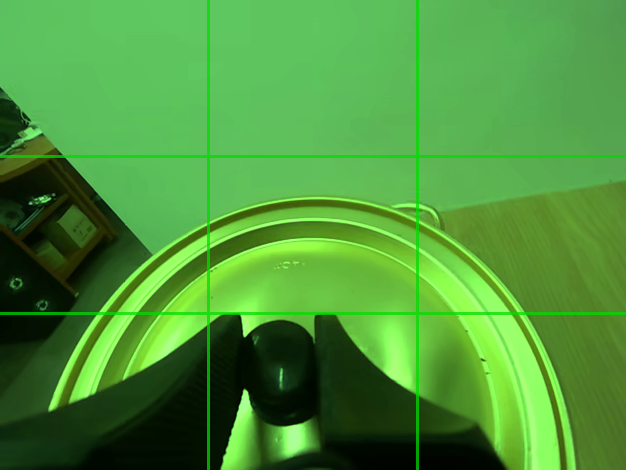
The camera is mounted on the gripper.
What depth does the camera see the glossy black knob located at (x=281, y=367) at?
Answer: About 10.6 centimetres from the camera.
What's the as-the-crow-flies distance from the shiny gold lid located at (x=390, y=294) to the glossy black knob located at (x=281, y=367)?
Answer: roughly 6.7 centimetres
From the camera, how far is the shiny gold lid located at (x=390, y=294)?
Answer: Its depth is about 15.8 centimetres.
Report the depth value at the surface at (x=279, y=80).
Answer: 36.8 centimetres or so.
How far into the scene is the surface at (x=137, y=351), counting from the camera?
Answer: Roughly 15.7 centimetres from the viewpoint.
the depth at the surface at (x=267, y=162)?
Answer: The surface at (x=267, y=162) sits about 43.4 centimetres away.
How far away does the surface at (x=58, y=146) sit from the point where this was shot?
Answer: Roughly 45.4 centimetres from the viewpoint.
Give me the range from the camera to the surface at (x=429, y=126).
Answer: Looks like 37.9 centimetres.
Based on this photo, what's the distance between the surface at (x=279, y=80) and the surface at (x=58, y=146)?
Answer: Best guess: 29.3 centimetres.
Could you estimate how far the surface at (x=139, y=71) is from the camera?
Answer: Approximately 37.9 centimetres.
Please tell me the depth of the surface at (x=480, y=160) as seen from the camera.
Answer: The depth is 39.5 centimetres.
